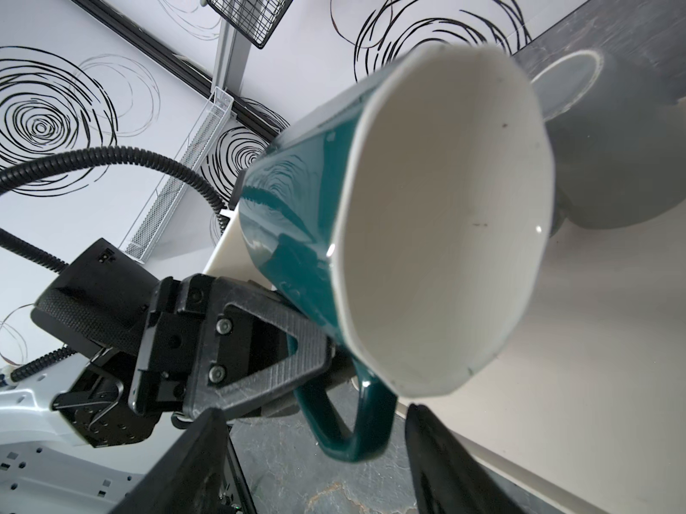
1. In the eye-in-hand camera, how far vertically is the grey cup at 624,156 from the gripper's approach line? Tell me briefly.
Roughly 2.4 inches up.
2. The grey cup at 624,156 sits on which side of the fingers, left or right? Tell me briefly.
The answer is right.
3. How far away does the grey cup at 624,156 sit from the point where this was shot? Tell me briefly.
7.0 inches from the camera.
